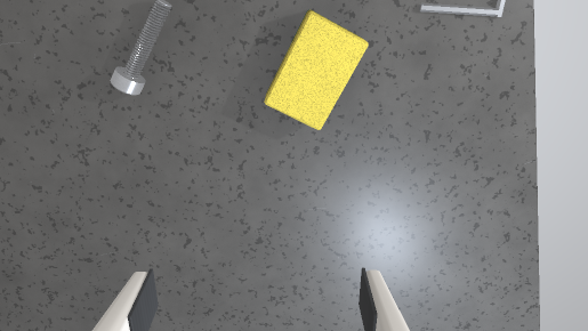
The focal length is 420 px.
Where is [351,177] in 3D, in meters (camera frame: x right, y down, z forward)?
(0.066, 0.014, 0.489)

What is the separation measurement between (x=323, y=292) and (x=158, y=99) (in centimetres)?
31.7

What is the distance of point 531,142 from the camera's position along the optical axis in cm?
47.4

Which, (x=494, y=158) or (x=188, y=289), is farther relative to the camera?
(x=188, y=289)

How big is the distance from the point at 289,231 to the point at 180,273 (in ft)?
0.50

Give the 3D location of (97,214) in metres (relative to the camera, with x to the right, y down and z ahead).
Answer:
(-0.233, 0.058, 0.505)

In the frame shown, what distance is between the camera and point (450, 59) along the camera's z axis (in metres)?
0.44

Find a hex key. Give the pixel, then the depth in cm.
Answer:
(468, 8), 41.0 cm

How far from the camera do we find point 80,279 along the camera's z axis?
0.54 m

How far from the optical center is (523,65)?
43.9 centimetres

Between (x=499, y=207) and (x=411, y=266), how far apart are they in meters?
0.13

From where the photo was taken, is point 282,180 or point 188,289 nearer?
point 282,180

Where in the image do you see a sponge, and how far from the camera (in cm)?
(315,70), 40.5 cm

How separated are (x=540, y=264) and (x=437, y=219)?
4.097ft

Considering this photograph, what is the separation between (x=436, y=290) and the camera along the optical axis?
556 millimetres

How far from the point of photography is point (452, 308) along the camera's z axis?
56.8 cm

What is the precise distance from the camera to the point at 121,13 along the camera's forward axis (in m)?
0.42

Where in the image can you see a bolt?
(142, 51)

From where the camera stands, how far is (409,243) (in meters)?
0.53
